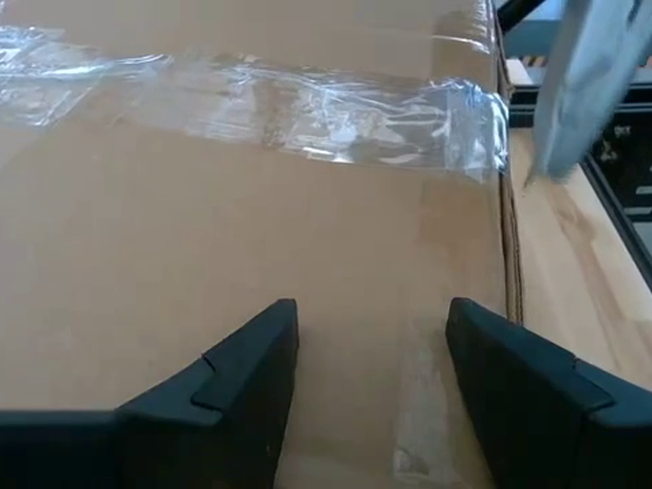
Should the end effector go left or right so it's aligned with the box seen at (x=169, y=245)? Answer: For alignment with the box seen at (x=169, y=245), the direction of travel is left.
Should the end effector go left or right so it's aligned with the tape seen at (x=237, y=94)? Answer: For alignment with the tape seen at (x=237, y=94), the direction of travel is left.
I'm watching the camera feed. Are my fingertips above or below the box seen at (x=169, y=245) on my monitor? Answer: The fingertips appear below the box seen at (x=169, y=245) in the shot.
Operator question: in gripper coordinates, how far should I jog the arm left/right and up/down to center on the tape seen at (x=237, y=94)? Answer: The sideways and vertical offset from the gripper's axis to the tape seen at (x=237, y=94) is 5.1 centimeters to the left and 5.3 centimeters up.
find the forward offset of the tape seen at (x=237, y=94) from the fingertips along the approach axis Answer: In the gripper's forward direction, the gap from the tips to the tape seen at (x=237, y=94) measures 9.5 centimeters.
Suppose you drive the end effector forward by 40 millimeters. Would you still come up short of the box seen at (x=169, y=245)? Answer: no
